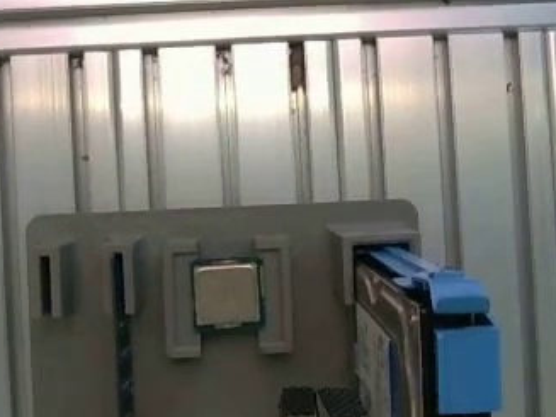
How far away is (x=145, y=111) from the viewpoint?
365 mm

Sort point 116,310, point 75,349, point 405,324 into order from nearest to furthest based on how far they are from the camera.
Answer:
point 405,324
point 116,310
point 75,349

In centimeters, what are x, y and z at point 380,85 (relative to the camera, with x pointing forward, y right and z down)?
(36.9, 5.6, -6.8)

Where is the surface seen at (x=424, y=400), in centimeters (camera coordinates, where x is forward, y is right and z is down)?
(21.6, 4.6, 6.0)

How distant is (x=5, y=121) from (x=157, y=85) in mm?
85

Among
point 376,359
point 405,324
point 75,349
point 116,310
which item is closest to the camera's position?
point 405,324

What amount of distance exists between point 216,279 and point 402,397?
0.135 m

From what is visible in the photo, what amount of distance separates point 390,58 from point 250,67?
0.077 m

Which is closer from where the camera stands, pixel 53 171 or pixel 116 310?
pixel 116 310

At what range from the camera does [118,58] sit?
1.190 feet

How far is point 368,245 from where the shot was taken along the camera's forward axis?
12.93 inches

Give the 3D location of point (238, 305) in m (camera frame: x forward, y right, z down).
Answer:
(0.348, -0.020, 0.049)

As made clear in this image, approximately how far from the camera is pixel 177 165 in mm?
365

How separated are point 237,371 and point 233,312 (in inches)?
1.39

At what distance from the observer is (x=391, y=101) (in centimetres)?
36.9

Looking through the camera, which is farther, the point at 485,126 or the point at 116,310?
the point at 485,126

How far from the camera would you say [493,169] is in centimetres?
37.4

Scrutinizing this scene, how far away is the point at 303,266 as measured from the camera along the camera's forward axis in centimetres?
36.0

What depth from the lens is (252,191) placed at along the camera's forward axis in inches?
14.45

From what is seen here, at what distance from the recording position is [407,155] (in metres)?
0.371

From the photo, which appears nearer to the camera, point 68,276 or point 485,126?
point 68,276

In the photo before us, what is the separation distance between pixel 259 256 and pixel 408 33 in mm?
148

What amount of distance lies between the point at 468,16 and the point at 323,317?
0.602 feet
